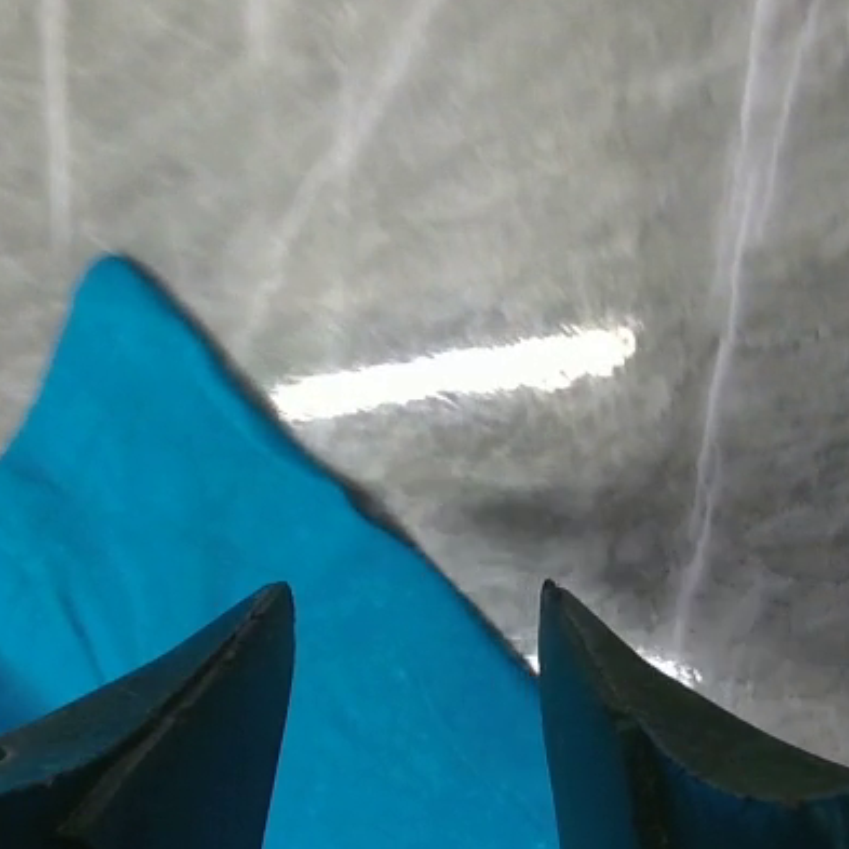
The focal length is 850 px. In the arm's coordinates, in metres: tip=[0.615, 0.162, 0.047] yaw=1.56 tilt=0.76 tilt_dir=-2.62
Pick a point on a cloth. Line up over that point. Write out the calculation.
Cloth: pixel (150, 493)
Spot straight below the gripper: (467, 567)
Offset right in the image ≈ -0.081 m
Offset up in the image ≈ 0.007 m
Image right, in the arm's axes = (cos(yaw), sin(yaw)) = (cos(1.56), sin(1.56)) = (0.011, 1.000)
Image up, in the arm's axes = (-sin(yaw), cos(yaw)) = (-1.000, 0.011)
Move = offset right × image right + offset up × image up = -0.081 × (0.011, 1.000) + 0.007 × (-1.000, 0.011) = (-0.008, -0.081) m
New position = tip + move = (0.615, 0.162) + (-0.008, -0.081) = (0.607, 0.081) m
Distance to move = √((-0.008)² + (-0.081)²) = 0.081 m
Lined up already (within 0.02 m)? 0.081 ≥ 0.02, so no
